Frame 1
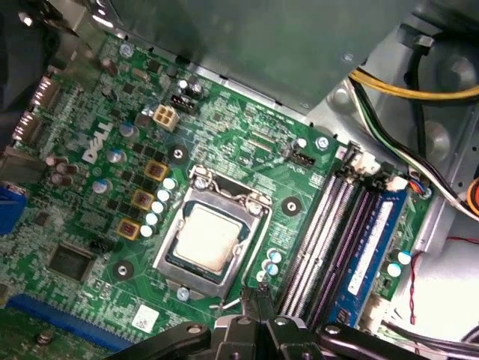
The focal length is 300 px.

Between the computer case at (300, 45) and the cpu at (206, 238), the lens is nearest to the computer case.
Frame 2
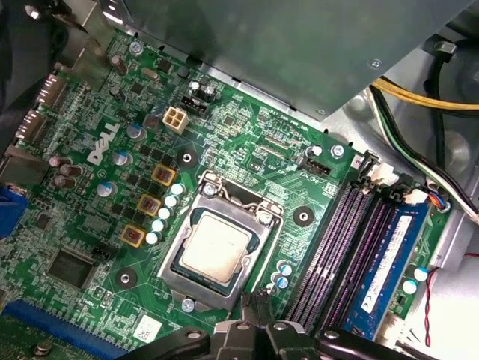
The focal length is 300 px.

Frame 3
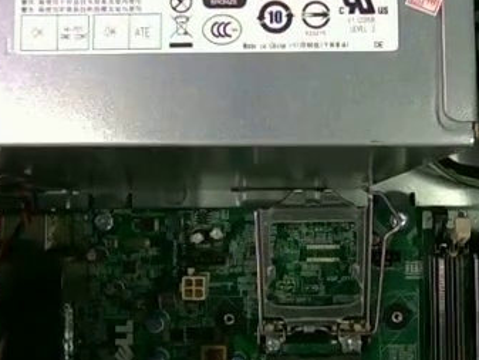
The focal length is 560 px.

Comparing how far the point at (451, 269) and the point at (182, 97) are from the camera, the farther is the point at (451, 269).
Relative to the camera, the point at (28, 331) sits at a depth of 19.0 centimeters.
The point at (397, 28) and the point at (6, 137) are 8.2 centimeters apart.
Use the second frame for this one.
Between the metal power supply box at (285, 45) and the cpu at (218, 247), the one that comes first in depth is the metal power supply box.
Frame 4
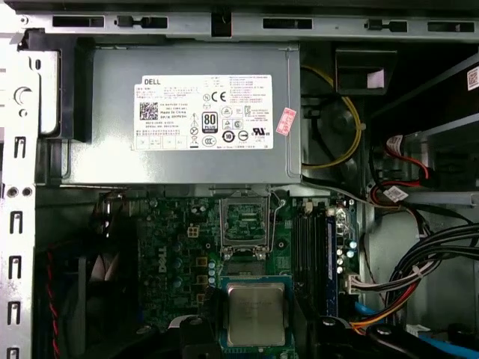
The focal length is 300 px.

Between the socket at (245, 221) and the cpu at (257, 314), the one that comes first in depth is the cpu.
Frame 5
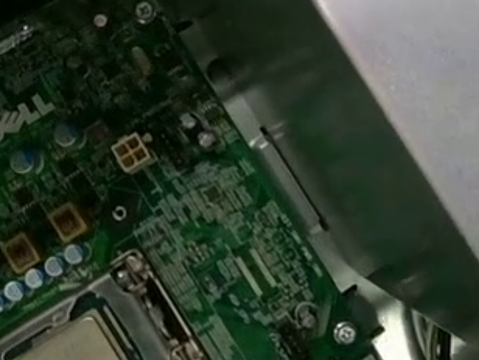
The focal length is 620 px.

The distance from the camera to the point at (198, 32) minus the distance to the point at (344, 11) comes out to 14.9 centimeters.
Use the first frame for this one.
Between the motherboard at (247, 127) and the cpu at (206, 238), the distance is 7.1 centimeters.
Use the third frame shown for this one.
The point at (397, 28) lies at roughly 11.3 centimeters from the camera.
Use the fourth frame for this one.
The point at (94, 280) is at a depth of 19.0 centimeters.
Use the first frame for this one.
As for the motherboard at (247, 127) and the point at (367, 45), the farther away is the motherboard at (247, 127).
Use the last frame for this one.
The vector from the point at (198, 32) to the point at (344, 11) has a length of 15.5 centimeters.
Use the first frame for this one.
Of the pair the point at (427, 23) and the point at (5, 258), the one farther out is the point at (427, 23).
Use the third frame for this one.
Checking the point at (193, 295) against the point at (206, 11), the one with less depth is the point at (206, 11).
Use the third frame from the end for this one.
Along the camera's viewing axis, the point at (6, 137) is 11.7 centimeters out.
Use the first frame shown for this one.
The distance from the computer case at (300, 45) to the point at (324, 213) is 9.6 centimeters.
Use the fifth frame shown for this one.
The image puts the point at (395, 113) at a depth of 7.5 centimeters.
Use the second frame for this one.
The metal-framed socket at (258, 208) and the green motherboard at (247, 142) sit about 3.9 centimeters from each other.
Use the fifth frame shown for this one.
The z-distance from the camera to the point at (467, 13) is 7.5 centimeters.
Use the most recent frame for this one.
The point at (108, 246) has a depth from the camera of 21.6 centimeters.
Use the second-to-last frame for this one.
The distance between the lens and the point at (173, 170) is 16.5 centimeters.
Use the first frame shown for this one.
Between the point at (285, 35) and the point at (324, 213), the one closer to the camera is the point at (285, 35).
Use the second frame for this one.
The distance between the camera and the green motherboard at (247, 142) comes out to 17.3 centimeters.
